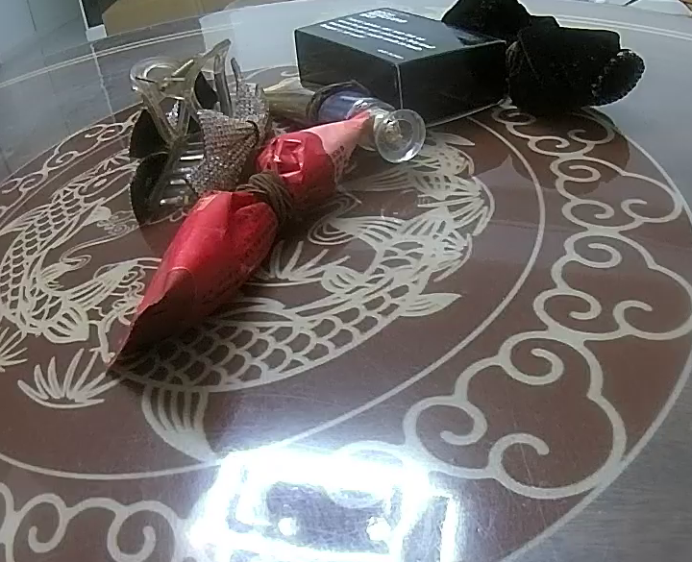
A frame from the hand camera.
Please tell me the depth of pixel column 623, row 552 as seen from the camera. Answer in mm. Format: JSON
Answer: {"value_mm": 97}
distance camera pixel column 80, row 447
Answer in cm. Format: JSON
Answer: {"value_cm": 14.3}
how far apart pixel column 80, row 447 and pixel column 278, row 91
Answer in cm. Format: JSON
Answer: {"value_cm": 20.3}
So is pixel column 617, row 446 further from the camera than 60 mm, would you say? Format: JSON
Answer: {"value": true}
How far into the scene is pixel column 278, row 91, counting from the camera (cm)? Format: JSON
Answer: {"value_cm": 29.0}
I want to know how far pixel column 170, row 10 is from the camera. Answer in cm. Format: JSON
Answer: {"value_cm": 260.8}
